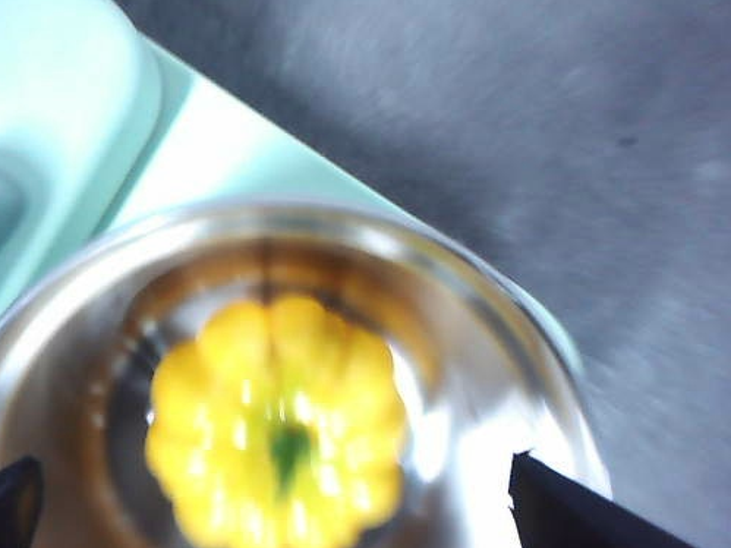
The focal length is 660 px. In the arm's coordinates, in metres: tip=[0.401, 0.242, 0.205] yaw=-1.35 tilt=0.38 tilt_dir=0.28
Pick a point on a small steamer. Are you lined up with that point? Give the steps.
Small steamer: pixel (13, 393)
Spot straight below the gripper: (282, 427)
Gap right in the image ~ -0.064 m
Gap up in the image ~ 0.011 m
Image right, in the arm's axes = (cos(yaw), sin(yaw)) = (cos(-1.35), sin(-1.35)) = (0.219, -0.976)
Image up, in the arm's axes = (-sin(yaw), cos(yaw)) = (0.976, 0.219)
Move = gap right * image right + gap up * image up = -0.064 * (0.219, -0.976) + 0.011 * (0.976, 0.219) = (-0.003, 0.065) m
New position = tip + move = (0.401, 0.242) + (-0.003, 0.065) = (0.398, 0.307) m
Length of the move = sqrt((-0.003)**2 + 0.065**2) = 0.065 m
Lined up (within 0.02 m)? 0.065 >= 0.02, so no
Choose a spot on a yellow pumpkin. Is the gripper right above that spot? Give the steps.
Yellow pumpkin: pixel (276, 434)
Spot straight below the gripper: (282, 427)
Gap right in the image ~ -0.001 m
Gap up in the image ~ -0.002 m
Image right, in the arm's axes = (cos(yaw), sin(yaw)) = (cos(-1.35), sin(-1.35)) = (0.219, -0.976)
Image up, in the arm's axes = (-sin(yaw), cos(yaw)) = (0.976, 0.219)
Move = gap right * image right + gap up * image up = -0.001 * (0.219, -0.976) + (-0.002) * (0.976, 0.219) = (-0.002, 0.001) m
New position = tip + move = (0.401, 0.242) + (-0.002, 0.001) = (0.399, 0.243) m
Length of the move = sqrt((-0.002)**2 + 0.001**2) = 0.002 m
Lined up (within 0.02 m)? 0.002 < 0.02, so yes
